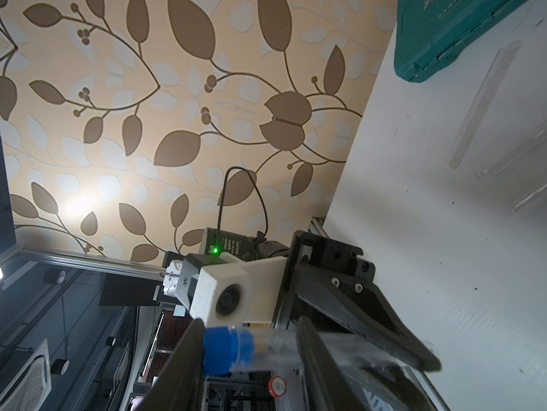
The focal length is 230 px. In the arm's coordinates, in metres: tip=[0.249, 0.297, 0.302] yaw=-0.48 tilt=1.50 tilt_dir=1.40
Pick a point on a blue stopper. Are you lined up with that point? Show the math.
Blue stopper: pixel (225, 350)
Spot straight below the gripper: (248, 332)
Gap right in the image ~ 0.003 m
Gap up in the image ~ -0.008 m
Image right, in the arm's axes = (cos(yaw), sin(yaw)) = (cos(-0.48), sin(-0.48)) = (0.887, -0.462)
Image up, in the arm's axes = (-sin(yaw), cos(yaw)) = (0.462, 0.887)
Move = gap right * image right + gap up * image up = 0.003 * (0.887, -0.462) + (-0.008) * (0.462, 0.887) = (-0.001, -0.008) m
Goal = tip + move = (0.249, 0.297) + (-0.001, -0.008) = (0.248, 0.289) m
Distance to move = sqrt((-0.001)**2 + (-0.008)**2) = 0.008 m
Lined up (within 0.02 m)? 0.008 < 0.02, so yes
